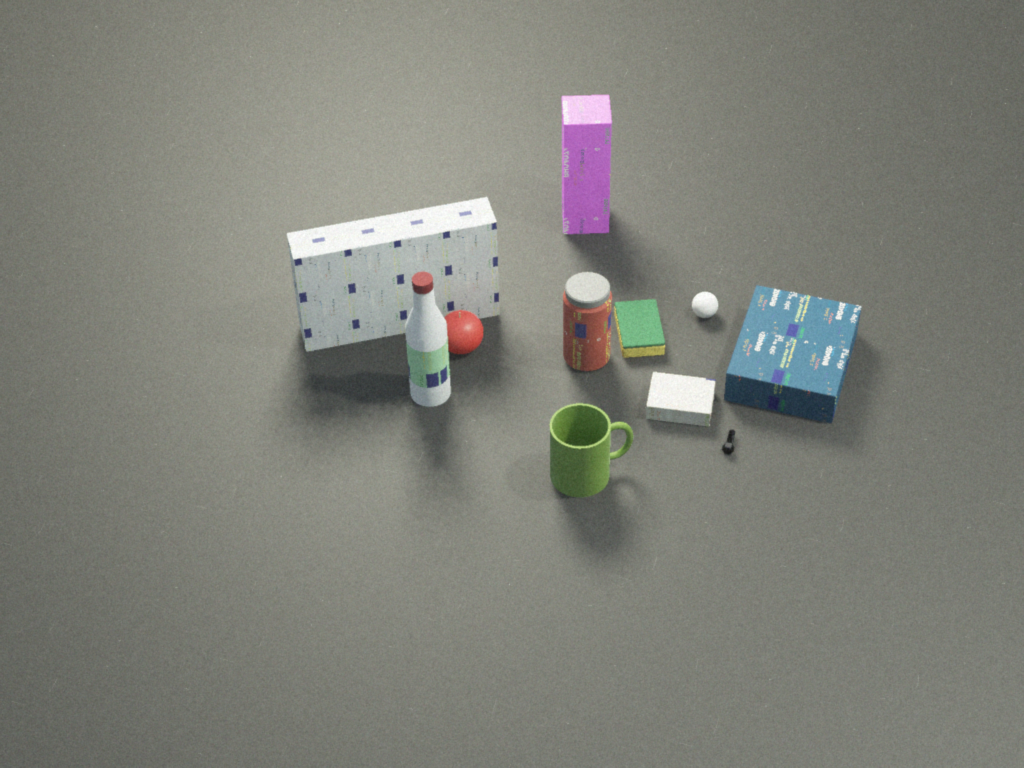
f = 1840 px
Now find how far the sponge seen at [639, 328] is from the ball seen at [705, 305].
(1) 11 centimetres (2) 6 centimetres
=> 1
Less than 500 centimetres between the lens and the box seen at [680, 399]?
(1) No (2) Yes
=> 2
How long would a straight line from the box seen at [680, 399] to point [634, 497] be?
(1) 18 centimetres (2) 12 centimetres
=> 1
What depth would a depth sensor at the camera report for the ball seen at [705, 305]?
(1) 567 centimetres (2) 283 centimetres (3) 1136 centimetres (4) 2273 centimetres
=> 2
